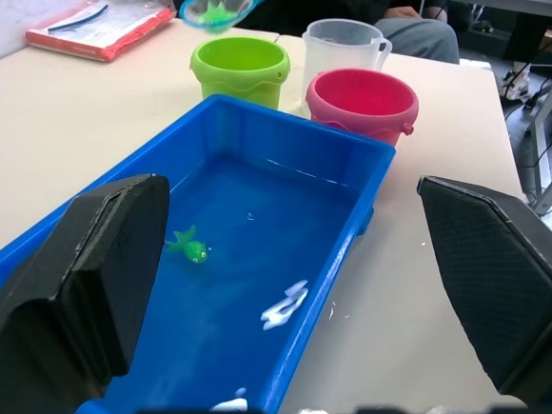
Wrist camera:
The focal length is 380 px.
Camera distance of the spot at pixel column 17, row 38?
~65.9 centimetres
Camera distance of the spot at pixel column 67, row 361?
~6.1 centimetres
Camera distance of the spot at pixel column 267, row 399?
~17.8 centimetres
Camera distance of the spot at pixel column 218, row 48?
~49.0 centimetres
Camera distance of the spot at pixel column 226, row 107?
~38.0 centimetres
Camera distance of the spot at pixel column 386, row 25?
~93.6 centimetres
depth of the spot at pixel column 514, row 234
~6.5 centimetres
